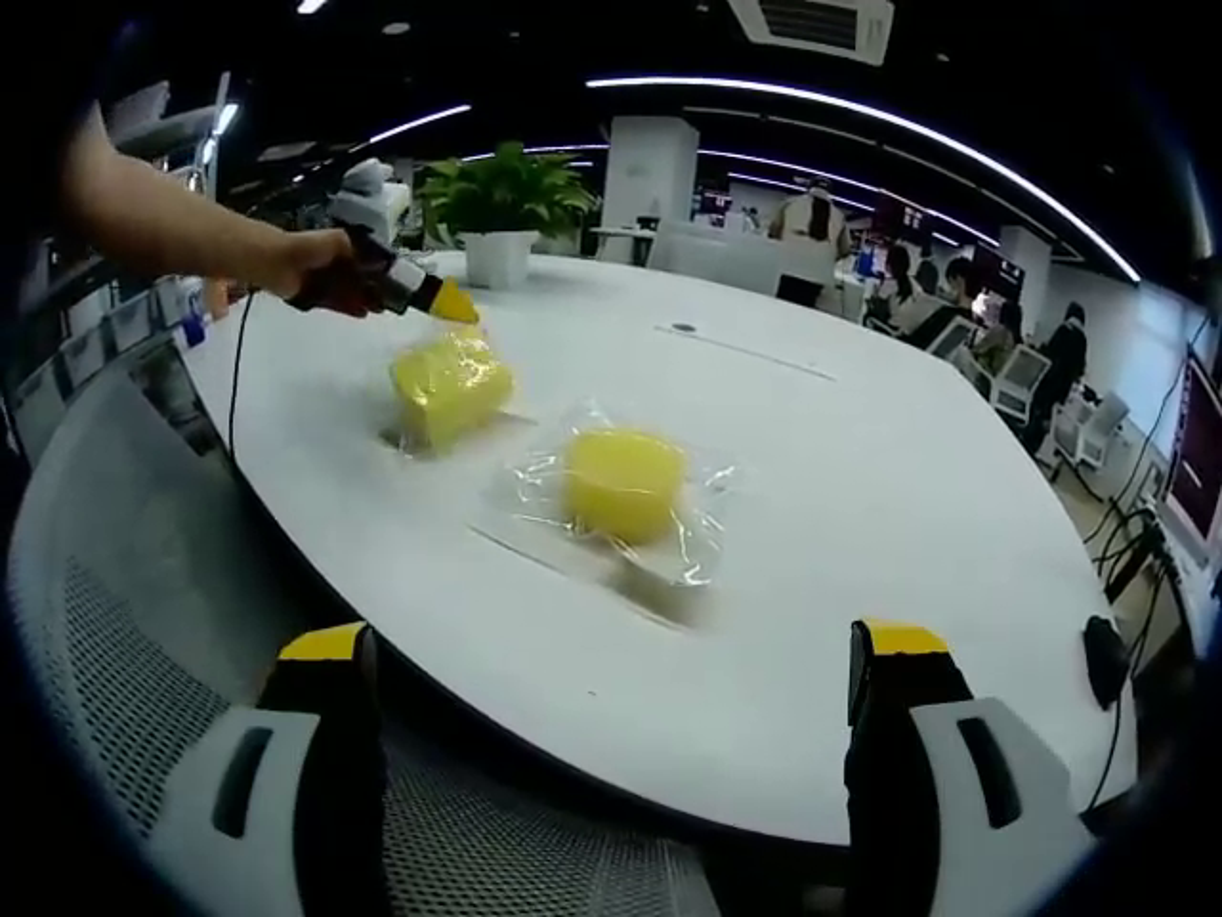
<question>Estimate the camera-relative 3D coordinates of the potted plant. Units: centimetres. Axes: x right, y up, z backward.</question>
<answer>-21.0, 49.8, -65.8</answer>
